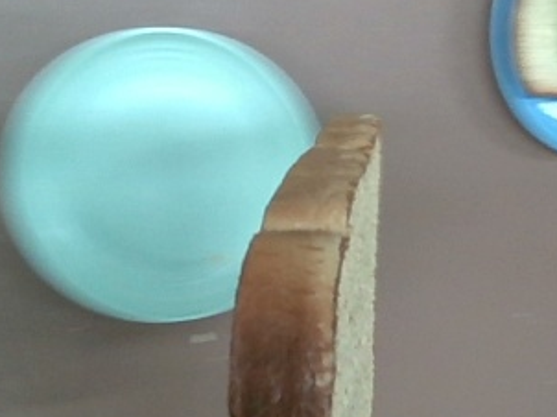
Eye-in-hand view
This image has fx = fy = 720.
camera-to-surface at (421, 119) distance: 52.2 centimeters
the surface at (353, 318) z distance from camera: 15.7 centimeters
depth reading for the surface at (214, 357): 54.5 centimeters
